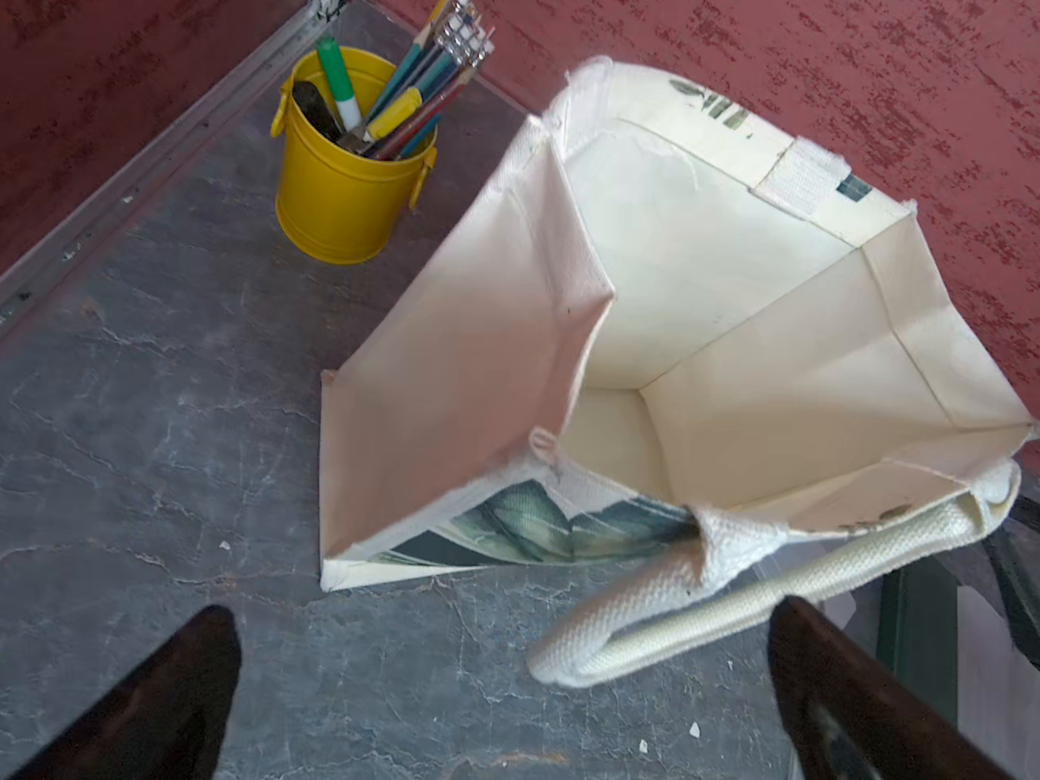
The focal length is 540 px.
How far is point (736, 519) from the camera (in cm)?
15.4
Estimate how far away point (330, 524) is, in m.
0.326
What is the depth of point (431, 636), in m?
0.345
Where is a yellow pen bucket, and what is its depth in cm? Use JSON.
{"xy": [341, 196], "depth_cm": 36.4}
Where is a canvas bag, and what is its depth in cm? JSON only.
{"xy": [679, 367], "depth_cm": 43.0}
